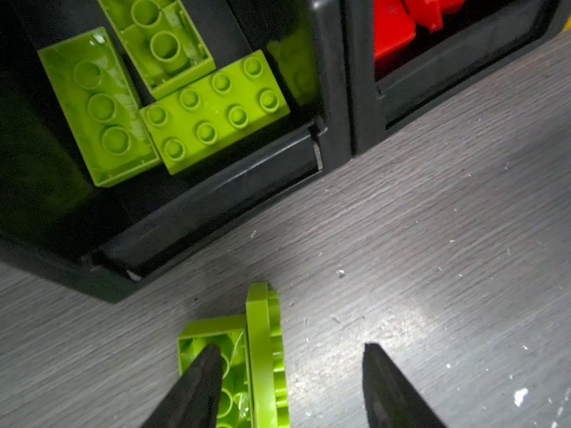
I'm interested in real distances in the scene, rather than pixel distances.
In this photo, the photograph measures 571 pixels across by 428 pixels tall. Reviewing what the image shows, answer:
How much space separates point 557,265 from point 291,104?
0.599ft

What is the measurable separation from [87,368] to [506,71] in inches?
11.05

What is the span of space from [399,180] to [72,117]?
0.555 feet

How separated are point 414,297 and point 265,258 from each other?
8.8 cm

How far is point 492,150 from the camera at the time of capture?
156mm

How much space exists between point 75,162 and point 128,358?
0.096 meters

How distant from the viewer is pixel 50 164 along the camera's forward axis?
0.354ft

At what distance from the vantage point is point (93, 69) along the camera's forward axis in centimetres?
12.5

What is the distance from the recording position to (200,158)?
12.3cm

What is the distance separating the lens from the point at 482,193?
0.155m

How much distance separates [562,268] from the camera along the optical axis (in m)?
0.159

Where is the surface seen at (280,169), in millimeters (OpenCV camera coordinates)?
(-2, -17, 106)

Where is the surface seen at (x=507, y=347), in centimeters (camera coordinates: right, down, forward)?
(13.1, 7.4, 15.7)

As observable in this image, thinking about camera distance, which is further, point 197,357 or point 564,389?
point 564,389

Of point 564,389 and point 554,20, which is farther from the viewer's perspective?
point 564,389

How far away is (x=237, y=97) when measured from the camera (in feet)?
0.404

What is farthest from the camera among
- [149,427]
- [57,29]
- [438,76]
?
[57,29]

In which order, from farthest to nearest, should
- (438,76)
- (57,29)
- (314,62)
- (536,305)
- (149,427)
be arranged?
(536,305)
(57,29)
(438,76)
(314,62)
(149,427)

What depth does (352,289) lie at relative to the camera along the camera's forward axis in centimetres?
14.9

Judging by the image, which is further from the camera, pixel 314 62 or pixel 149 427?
pixel 314 62

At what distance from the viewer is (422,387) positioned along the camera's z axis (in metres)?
0.153

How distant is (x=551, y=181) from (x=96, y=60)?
0.258m

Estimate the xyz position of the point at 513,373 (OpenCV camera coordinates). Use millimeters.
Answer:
(135, 89, 157)
